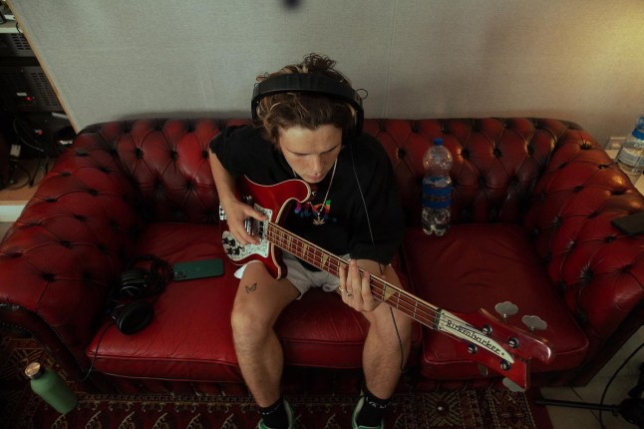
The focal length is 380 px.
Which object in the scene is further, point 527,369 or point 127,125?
point 127,125

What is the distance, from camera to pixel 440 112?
1710mm

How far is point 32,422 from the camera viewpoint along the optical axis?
1.41 metres

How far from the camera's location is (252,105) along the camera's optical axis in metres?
1.05

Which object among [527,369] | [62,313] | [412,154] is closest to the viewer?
[527,369]

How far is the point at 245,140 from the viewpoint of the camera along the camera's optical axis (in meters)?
1.31

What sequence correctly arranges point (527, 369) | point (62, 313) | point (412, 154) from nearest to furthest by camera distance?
1. point (527, 369)
2. point (62, 313)
3. point (412, 154)

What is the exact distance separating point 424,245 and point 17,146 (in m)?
2.27

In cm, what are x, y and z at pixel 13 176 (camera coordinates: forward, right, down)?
(221, -179, -22)

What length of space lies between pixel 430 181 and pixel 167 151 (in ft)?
3.49

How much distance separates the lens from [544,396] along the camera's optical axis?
4.72 feet

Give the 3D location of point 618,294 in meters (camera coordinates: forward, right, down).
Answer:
(1.09, 0.85, 0.23)

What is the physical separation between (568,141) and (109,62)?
189 centimetres

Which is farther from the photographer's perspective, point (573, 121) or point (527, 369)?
point (573, 121)

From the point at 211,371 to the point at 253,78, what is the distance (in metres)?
1.15

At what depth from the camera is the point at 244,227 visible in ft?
4.27

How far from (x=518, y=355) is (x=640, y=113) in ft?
5.07

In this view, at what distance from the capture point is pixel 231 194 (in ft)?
4.54

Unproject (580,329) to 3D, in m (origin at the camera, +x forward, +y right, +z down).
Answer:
(1.23, 0.84, 0.37)

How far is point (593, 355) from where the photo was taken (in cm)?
127

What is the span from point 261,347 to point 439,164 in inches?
38.9

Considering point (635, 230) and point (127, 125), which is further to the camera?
point (127, 125)

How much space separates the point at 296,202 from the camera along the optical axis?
3.98ft
